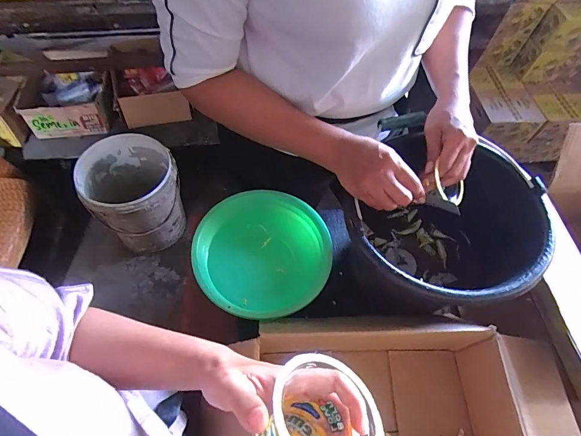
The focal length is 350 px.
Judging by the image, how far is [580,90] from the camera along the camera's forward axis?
63.12 inches

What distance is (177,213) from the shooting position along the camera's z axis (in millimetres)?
1321

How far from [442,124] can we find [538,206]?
17.9 cm

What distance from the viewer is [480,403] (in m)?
0.552

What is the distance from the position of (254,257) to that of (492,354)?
426 millimetres

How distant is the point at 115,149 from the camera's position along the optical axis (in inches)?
49.14

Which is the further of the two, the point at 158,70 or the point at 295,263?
the point at 158,70

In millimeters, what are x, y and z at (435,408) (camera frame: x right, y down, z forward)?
(230, 303, 557)

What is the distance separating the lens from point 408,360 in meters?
0.587

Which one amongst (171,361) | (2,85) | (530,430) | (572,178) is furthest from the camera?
(2,85)

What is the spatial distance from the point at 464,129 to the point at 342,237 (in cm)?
31.7

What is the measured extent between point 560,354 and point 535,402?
0.215 meters

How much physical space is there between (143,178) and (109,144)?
193 mm

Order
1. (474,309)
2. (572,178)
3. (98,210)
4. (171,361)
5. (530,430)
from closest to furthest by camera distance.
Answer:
1. (171,361)
2. (530,430)
3. (572,178)
4. (474,309)
5. (98,210)

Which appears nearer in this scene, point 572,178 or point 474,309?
point 572,178

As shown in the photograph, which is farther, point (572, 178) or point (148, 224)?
point (148, 224)

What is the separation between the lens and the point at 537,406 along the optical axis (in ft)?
1.530

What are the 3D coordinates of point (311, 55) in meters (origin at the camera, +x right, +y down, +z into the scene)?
(0.026, -0.206, 0.447)

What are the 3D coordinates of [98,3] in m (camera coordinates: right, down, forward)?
(-0.497, -0.556, 0.909)

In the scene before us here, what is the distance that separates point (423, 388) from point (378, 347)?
0.092m

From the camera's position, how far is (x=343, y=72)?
1.481 feet

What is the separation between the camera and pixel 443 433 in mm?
538

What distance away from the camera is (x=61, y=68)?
1015mm
